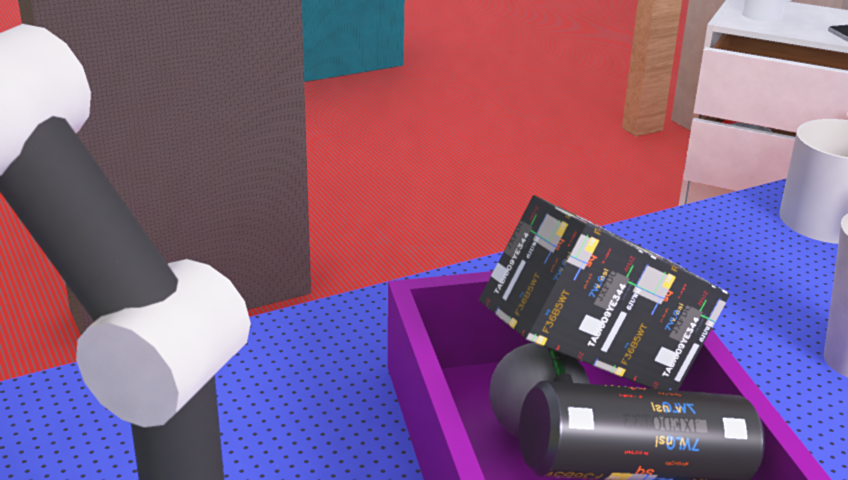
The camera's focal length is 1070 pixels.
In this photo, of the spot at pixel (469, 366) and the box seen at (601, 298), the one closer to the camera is the box seen at (601, 298).
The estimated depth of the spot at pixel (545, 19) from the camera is 163 inches.
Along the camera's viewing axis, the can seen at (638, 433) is 23 inches out.
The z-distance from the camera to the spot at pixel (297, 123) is 86 inches.
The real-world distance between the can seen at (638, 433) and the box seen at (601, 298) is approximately 3 inches.
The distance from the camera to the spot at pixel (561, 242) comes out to 25 inches.
